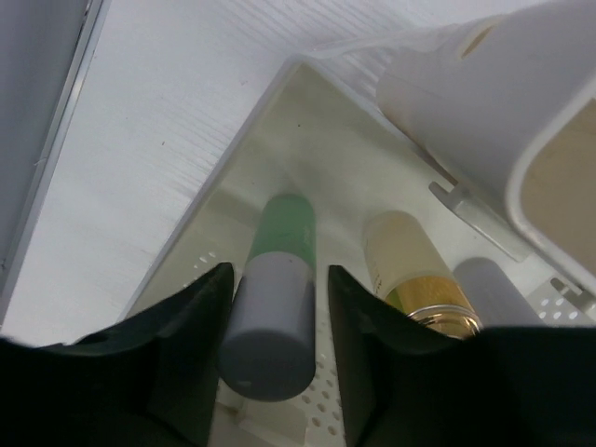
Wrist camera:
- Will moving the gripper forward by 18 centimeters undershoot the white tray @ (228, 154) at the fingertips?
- no
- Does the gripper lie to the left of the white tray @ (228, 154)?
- no
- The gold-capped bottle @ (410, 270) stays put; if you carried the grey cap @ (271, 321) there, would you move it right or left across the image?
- right
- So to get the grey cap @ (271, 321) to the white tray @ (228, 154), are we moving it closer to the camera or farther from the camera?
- farther
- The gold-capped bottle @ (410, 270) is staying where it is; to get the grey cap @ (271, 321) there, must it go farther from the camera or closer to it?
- farther
